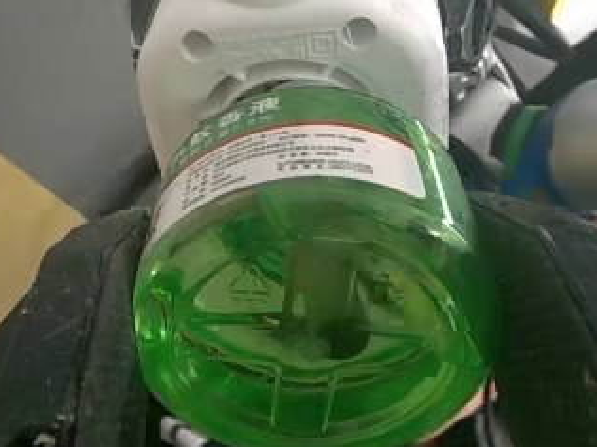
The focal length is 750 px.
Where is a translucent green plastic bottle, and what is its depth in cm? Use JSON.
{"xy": [313, 294], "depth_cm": 8.9}
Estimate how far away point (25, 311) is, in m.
0.07
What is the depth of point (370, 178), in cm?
8.3
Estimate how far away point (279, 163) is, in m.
0.08
